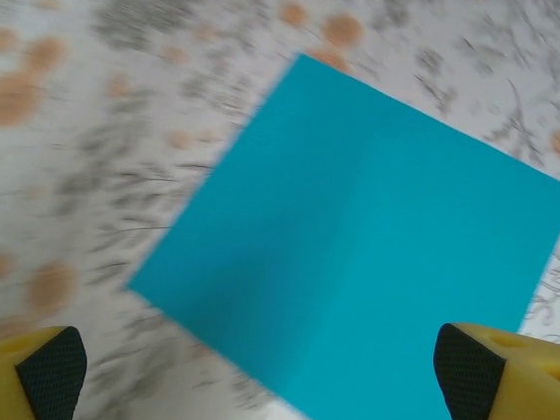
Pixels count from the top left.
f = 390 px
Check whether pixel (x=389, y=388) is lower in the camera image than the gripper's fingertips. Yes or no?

Yes.

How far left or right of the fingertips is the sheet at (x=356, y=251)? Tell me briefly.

From here, 0.059 meters right.

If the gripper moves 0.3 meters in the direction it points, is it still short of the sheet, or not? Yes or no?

no

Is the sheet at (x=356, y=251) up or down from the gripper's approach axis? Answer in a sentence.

Shift down.

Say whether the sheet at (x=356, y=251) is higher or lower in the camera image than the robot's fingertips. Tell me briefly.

In the camera image, the sheet at (x=356, y=251) appears higher than the robot's fingertips.

